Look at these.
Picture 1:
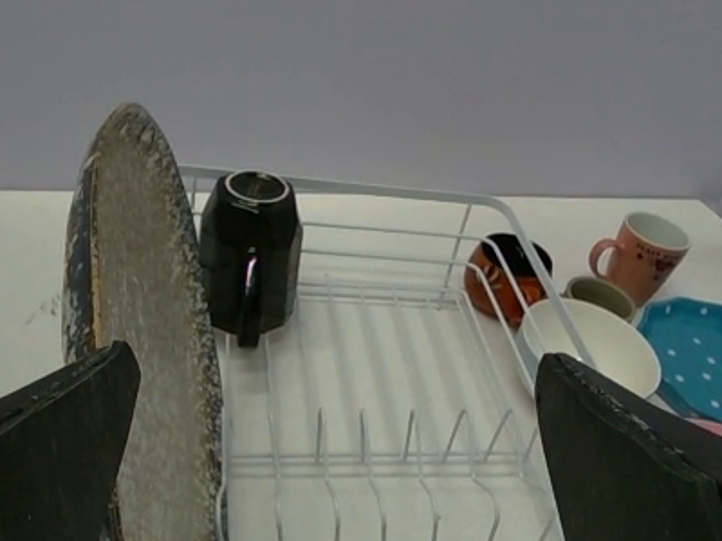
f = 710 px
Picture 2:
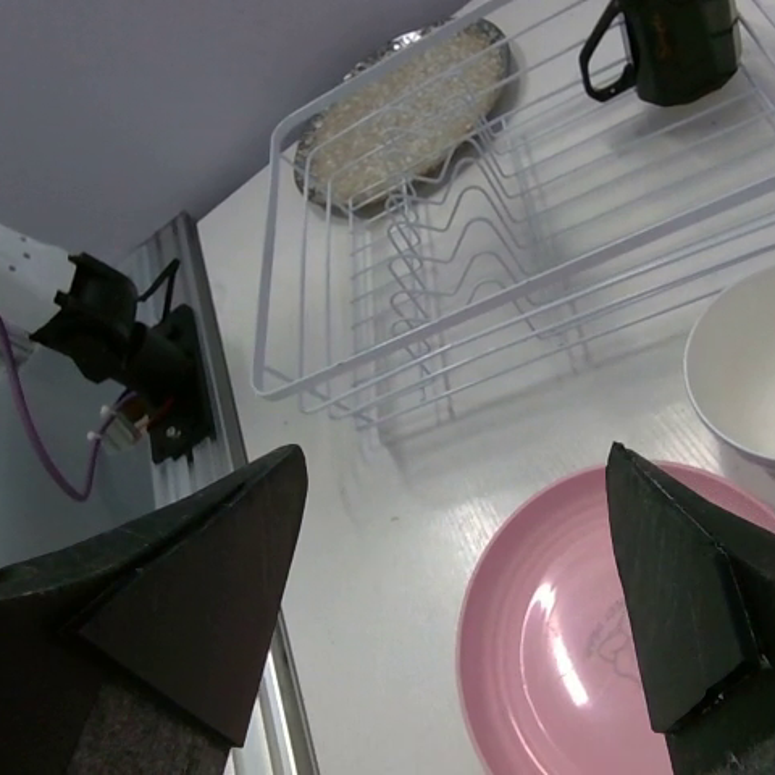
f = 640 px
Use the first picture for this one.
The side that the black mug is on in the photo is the left.
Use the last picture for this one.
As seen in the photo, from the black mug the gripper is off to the left.
